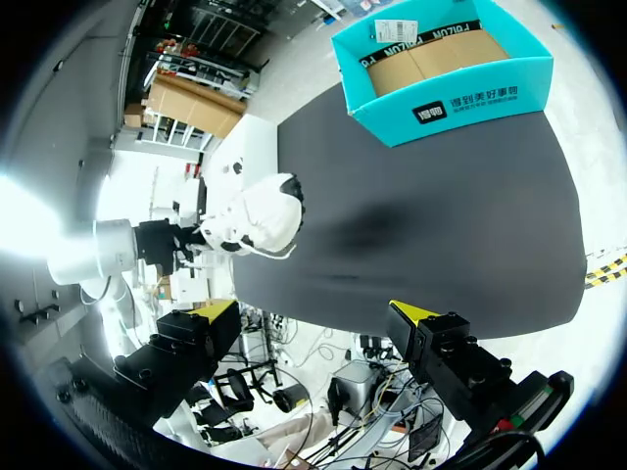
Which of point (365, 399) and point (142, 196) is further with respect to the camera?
point (142, 196)

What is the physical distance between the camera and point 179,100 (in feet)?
7.555

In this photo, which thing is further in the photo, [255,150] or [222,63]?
[222,63]

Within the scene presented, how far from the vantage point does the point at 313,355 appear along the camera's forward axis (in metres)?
1.555

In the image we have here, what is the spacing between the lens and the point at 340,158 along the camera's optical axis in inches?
20.19

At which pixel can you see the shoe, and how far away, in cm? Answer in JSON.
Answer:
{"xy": [260, 220], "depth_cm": 28.0}

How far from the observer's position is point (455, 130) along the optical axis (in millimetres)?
308

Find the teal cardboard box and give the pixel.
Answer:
(441, 70)

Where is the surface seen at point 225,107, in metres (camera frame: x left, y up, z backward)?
(1.514, 2.102, -2.840)

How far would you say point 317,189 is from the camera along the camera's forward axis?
1.847ft

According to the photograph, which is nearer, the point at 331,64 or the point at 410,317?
the point at 410,317

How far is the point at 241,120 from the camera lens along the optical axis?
66.5 cm

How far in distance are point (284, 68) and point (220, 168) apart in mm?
2452

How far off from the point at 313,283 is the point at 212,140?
15.995 feet

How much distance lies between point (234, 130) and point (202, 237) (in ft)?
1.789

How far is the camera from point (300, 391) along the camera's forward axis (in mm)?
1550

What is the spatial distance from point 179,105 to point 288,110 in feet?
6.804

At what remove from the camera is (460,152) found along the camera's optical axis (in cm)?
30.4

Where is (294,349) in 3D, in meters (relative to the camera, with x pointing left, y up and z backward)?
(0.194, -1.120, -1.732)
